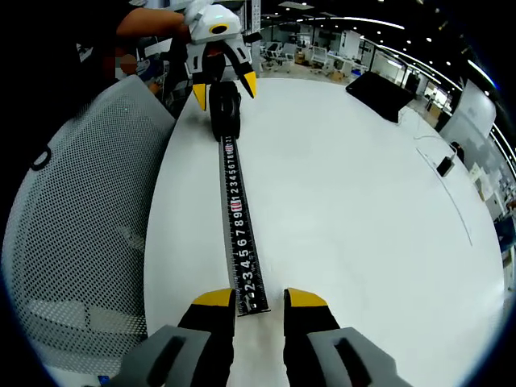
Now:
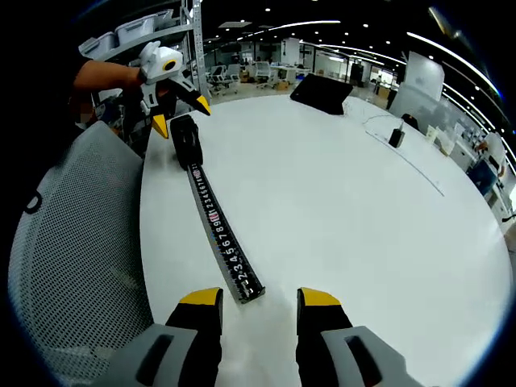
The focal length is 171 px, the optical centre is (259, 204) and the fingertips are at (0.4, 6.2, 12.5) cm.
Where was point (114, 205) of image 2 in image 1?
[132, 166]
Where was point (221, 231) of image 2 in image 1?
[239, 226]
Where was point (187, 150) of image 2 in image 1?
[224, 120]
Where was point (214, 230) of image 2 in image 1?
[232, 223]
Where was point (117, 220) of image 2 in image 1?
[132, 183]
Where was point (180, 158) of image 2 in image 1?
[214, 128]
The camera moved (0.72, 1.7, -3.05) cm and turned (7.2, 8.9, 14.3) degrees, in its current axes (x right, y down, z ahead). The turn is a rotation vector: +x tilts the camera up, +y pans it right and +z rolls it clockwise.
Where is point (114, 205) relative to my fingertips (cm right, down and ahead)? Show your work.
Match in image 1: (132, 166)
Lens distortion: too large to triangulate
Depth ≈ 20.6 cm
Right of the camera ≈ -23.8 cm
Down from the camera ≈ 0.3 cm
Offset = (right, down, depth) - fingertips = (-23.8, 0.3, 20.6) - (0.4, 6.2, 12.5) = (-24.2, -5.9, 8.1) cm
Between the fingers? no
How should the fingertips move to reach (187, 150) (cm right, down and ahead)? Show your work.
Match in image 1: (224, 120)
Lens distortion: small
With the camera's turn undone = (224, 120) rotated by (-7.2, -8.9, -14.3) degrees = (180, 156)
Disparity in x = 180 - 187 = -7 px, too small to triangulate
Depth ≈ 26.6 cm
Right of the camera ≈ -12.5 cm
Down from the camera ≈ -9.3 cm
Offset = (right, down, depth) - fingertips = (-12.5, -9.3, 26.6) - (0.4, 6.2, 12.5) = (-12.9, -15.5, 14.1) cm
Between the fingers? no
